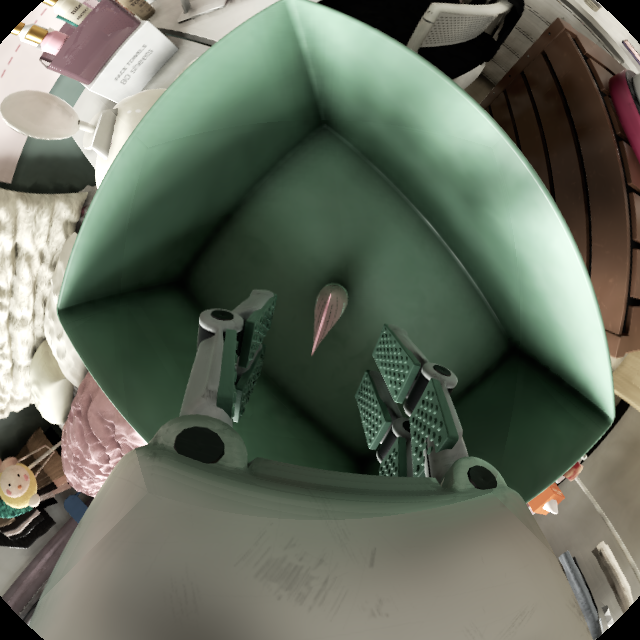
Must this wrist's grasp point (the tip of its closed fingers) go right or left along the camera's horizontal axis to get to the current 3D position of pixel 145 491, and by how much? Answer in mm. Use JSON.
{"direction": "left", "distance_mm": 22}

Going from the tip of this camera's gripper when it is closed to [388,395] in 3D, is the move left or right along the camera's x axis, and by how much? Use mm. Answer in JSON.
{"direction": "right", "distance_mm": 35}

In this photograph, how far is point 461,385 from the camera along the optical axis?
30.8 cm

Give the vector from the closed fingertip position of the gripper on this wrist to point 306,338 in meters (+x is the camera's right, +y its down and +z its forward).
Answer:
(-0.017, 0.001, 0.191)

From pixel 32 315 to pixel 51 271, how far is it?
24.4 cm

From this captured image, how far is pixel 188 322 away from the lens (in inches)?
11.30

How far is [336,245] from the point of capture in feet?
0.938

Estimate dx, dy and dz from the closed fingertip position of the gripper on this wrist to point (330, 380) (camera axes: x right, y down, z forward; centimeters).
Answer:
(1.4, 5.8, 20.2)

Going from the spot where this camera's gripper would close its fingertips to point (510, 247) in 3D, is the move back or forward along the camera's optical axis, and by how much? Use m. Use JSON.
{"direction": "forward", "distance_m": 0.019}

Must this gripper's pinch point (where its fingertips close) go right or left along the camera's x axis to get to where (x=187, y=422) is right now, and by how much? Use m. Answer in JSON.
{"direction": "left", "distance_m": 0.023}

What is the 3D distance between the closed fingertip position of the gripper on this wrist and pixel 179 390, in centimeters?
16.3

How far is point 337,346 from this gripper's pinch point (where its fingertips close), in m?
0.190

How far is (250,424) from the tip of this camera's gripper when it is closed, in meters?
0.172

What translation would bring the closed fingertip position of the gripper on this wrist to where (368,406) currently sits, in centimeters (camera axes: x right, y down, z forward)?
(2.5, 2.3, -0.2)

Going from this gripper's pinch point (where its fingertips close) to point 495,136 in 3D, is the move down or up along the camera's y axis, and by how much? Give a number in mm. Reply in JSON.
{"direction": "up", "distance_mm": 110}

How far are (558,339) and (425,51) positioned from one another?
25.01 inches

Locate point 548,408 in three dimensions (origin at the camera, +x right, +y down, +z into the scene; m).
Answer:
(0.234, 0.091, 0.175)

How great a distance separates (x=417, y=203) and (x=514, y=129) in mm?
366

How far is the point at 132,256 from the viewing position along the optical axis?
19.0 cm

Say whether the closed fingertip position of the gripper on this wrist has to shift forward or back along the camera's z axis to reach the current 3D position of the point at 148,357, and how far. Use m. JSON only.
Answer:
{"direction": "forward", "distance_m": 0.076}
